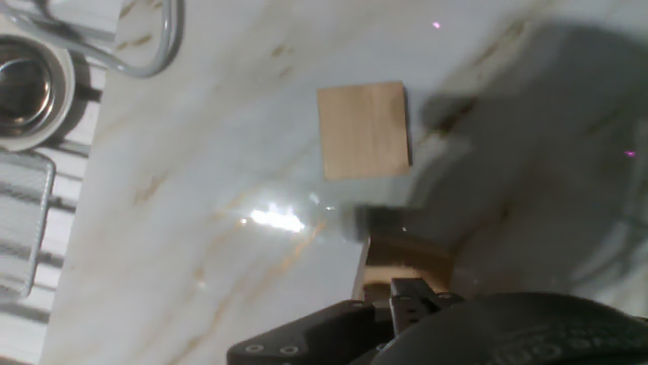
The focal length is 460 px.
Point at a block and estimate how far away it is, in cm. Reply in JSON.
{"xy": [362, 122], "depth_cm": 30.6}
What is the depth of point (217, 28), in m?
0.366
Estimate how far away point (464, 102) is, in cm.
36.3
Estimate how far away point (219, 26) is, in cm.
36.6
